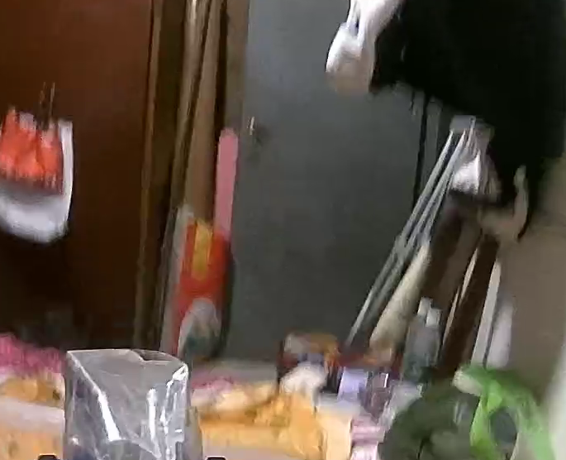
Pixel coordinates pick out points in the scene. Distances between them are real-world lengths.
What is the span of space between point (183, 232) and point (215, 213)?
0.703 ft

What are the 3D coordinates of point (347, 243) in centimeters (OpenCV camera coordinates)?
(28.1, 5.4, 267.2)

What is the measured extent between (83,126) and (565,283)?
6.022 ft

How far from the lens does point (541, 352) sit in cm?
113.8

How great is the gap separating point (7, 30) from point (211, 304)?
4.701 feet

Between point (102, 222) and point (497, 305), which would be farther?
point (102, 222)

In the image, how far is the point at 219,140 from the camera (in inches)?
105.69

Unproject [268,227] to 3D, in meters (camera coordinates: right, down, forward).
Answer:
(-0.064, -0.009, 2.664)

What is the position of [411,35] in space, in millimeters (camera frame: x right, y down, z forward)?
(245, -351, 1067)

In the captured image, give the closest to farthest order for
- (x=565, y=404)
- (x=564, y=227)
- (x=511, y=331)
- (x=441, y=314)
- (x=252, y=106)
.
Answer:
(x=565, y=404) → (x=564, y=227) → (x=511, y=331) → (x=441, y=314) → (x=252, y=106)

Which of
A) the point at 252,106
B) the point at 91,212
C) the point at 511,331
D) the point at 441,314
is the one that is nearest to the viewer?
the point at 511,331

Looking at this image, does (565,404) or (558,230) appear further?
(558,230)

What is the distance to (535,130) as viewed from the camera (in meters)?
1.10

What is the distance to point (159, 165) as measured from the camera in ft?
8.02

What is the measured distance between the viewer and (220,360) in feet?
8.67

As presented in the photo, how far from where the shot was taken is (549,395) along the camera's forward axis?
106.3 cm

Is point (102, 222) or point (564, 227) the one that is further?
point (102, 222)

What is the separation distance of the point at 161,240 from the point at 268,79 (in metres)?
0.82

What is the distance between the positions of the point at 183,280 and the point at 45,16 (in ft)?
4.02

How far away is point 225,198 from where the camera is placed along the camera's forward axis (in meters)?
2.66

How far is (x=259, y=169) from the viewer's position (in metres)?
2.63

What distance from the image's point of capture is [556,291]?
111.4 centimetres

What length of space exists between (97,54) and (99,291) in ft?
3.10
